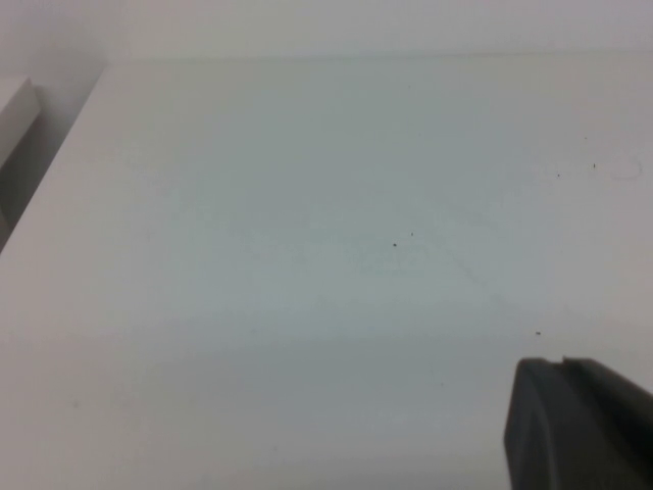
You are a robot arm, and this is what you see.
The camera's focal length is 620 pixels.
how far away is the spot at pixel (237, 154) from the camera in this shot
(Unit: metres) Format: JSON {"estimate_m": 0.483}
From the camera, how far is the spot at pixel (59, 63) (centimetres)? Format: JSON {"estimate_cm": 62.2}
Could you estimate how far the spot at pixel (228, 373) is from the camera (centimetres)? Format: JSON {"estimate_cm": 31.6}
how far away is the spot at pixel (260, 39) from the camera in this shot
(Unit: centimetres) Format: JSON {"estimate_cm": 60.2}
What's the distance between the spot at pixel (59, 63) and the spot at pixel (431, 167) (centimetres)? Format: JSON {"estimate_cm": 40.2}
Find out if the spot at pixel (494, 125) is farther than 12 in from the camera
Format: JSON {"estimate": true}
